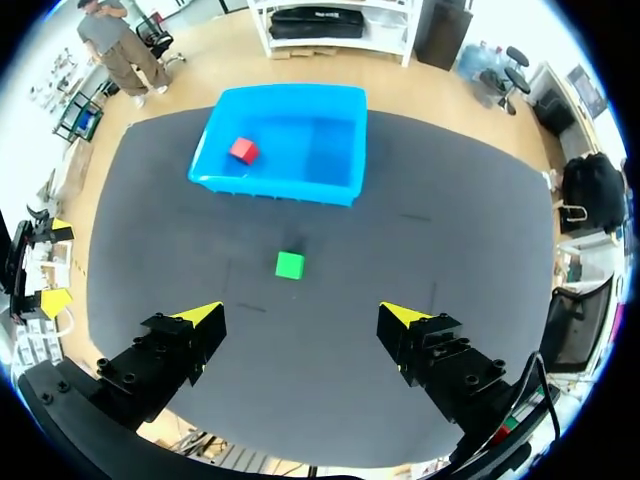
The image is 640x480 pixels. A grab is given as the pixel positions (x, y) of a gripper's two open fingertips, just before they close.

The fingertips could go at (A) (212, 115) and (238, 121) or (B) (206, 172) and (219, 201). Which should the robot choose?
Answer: A

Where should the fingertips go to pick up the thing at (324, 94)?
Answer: [[276, 211], [286, 172]]

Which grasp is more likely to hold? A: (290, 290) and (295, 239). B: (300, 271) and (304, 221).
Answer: A

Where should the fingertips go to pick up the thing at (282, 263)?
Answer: [[273, 262], [311, 269]]

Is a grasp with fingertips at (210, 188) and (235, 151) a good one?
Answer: No

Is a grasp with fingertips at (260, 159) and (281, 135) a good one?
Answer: No

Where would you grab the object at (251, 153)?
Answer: [[237, 169], [256, 141]]

